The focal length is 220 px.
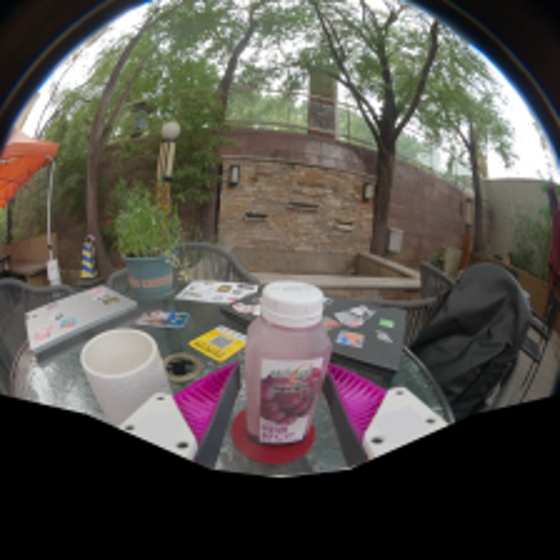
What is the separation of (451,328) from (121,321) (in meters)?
0.731

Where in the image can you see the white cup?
(123, 373)

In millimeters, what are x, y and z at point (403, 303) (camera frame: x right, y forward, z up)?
(372, 587, -76)

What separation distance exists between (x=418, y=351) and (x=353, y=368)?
294 mm

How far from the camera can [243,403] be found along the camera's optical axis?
0.729ft

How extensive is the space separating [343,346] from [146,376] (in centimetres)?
28.2

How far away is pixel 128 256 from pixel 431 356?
30.02 inches

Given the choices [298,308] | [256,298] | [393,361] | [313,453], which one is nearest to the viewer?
[298,308]

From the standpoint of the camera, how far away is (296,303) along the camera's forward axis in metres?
0.114

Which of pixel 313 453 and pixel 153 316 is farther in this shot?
pixel 153 316

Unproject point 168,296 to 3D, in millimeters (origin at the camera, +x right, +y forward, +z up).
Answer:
(-288, 507, -45)

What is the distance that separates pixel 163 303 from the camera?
0.462 m

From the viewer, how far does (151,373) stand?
143 millimetres

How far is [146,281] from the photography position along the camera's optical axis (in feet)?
1.461

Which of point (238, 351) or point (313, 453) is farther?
point (238, 351)

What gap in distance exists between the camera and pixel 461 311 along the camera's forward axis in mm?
372

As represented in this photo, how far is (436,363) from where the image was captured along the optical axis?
37.2 cm

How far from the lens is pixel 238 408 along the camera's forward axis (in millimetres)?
214

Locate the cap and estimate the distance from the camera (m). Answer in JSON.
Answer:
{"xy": [293, 303], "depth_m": 0.114}
